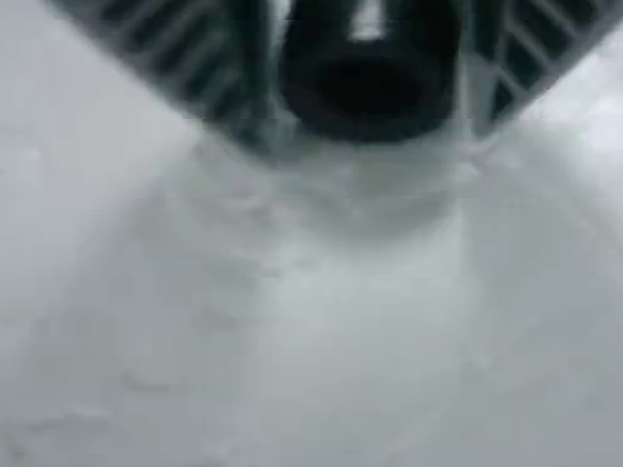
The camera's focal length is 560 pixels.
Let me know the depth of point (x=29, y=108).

about 5.0 inches

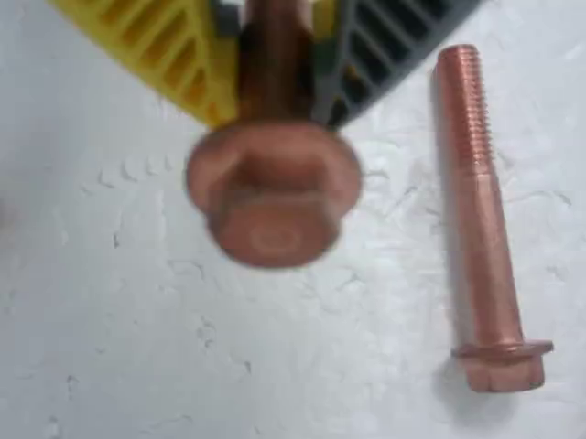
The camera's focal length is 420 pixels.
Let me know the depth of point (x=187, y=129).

about 8.0 inches

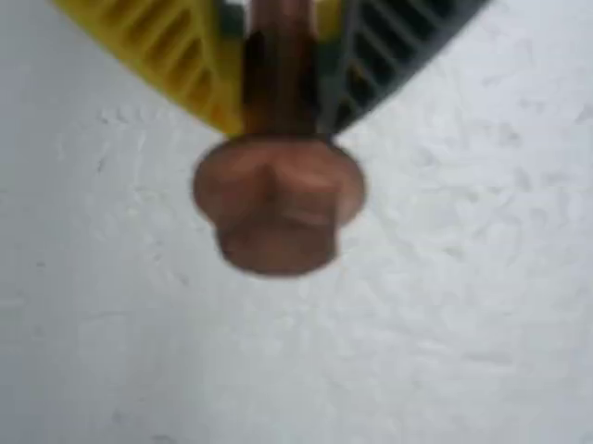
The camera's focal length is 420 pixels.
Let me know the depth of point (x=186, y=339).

about 9.5 inches

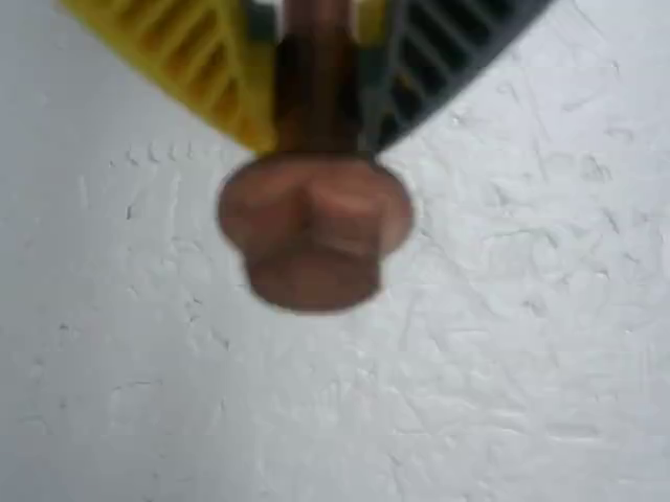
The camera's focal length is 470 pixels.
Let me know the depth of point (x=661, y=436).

about 9.4 inches

